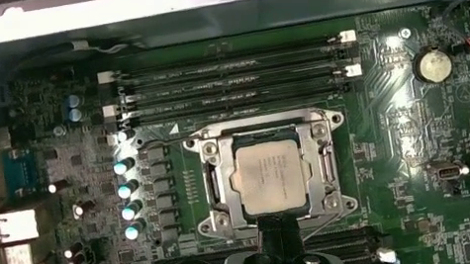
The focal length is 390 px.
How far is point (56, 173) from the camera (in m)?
0.251
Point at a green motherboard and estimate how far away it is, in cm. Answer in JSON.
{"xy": [412, 128], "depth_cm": 25.1}
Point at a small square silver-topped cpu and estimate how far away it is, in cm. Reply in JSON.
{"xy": [271, 175], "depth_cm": 24.2}
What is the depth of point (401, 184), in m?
0.251
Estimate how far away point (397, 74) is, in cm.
25.0
